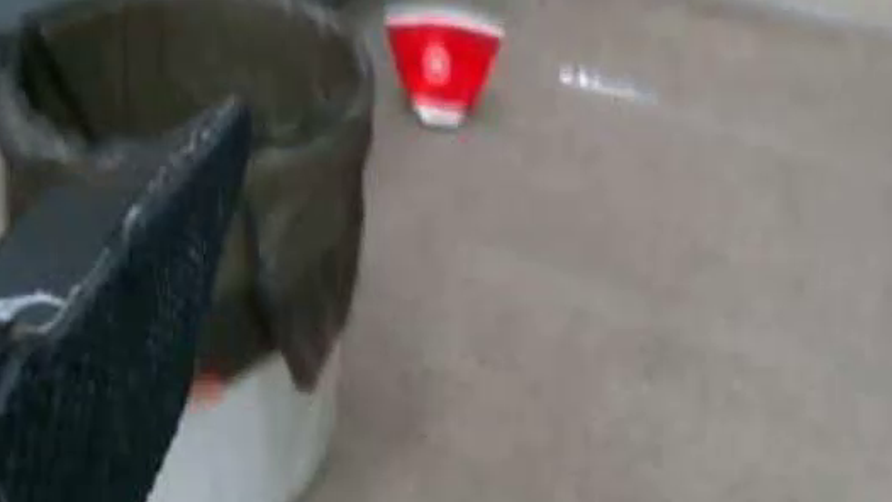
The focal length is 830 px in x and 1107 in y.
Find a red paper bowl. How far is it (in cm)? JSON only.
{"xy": [445, 44], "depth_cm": 106.9}
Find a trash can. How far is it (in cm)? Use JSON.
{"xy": [99, 73], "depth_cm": 63.0}
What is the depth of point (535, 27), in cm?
136.0
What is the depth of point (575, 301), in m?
0.853
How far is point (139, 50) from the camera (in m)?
0.649
